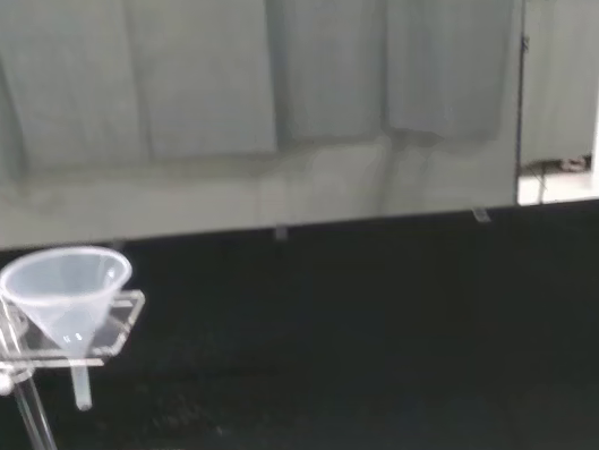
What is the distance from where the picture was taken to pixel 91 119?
1.298 metres

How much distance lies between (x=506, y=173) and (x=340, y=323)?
77.3 cm

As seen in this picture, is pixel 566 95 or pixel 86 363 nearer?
pixel 86 363

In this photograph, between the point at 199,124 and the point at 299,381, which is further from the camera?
the point at 199,124

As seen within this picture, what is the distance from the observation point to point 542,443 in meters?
0.617

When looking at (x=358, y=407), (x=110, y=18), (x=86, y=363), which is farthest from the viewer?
(x=110, y=18)

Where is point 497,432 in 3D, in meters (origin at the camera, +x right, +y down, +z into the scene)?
(0.182, 0.191, 0.633)

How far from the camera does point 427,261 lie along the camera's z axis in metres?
0.918

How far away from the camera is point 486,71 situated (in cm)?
130.5

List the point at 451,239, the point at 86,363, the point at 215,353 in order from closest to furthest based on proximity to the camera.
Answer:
the point at 86,363
the point at 215,353
the point at 451,239

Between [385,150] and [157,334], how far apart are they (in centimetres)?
73.0

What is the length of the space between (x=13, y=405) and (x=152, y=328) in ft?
0.562

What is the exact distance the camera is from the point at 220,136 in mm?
1327

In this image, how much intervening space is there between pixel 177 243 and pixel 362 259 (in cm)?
28.3

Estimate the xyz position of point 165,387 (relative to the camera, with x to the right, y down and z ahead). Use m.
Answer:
(-0.141, 0.172, 0.736)

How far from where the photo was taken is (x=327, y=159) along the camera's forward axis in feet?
4.579

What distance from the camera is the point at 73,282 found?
52.9cm

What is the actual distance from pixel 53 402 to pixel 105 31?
2.370 ft

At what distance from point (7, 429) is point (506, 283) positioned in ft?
1.915

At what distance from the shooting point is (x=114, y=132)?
131.2 centimetres

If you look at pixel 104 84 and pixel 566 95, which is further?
pixel 566 95

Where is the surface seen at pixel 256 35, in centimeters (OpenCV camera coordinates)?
(-7.6, -33.6, 123.6)

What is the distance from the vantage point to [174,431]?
674mm
